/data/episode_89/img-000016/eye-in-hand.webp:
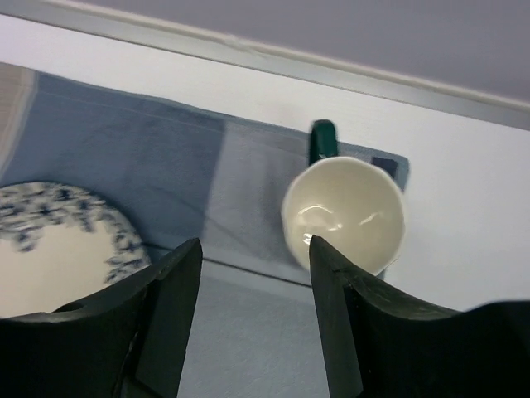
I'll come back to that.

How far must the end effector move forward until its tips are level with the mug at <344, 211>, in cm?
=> Roughly 5.1 centimeters ahead of the tips.
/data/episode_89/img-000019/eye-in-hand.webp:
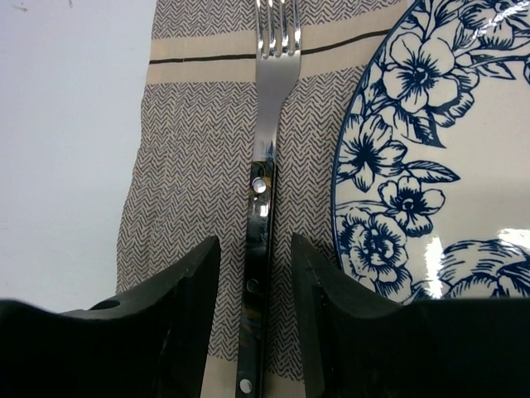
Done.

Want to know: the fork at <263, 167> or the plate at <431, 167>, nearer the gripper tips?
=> Closer one's the fork.
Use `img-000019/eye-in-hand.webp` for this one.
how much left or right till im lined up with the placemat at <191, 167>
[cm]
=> Looks like 3.5 centimeters to the left.
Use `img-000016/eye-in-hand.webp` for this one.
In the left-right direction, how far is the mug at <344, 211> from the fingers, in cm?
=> About 5.6 centimeters to the right.
